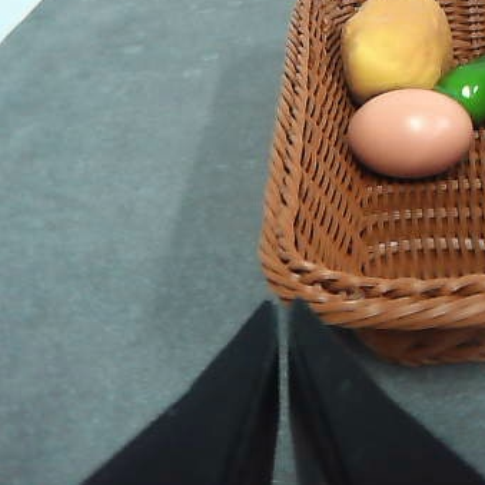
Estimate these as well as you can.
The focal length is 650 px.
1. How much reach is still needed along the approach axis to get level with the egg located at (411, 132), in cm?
Estimated 18.3 cm.
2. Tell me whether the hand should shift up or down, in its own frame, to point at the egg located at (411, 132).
Move down.
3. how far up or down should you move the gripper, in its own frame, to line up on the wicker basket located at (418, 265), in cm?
It's 6.7 cm down in the gripper's frame.
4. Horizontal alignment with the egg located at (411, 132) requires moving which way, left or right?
Right for the egg located at (411, 132).
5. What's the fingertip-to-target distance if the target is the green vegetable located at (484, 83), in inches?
Estimated at 10.0 in.
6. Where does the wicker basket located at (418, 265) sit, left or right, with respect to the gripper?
Going by the photo, right.
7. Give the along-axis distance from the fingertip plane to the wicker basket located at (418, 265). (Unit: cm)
Estimated 13.9 cm.
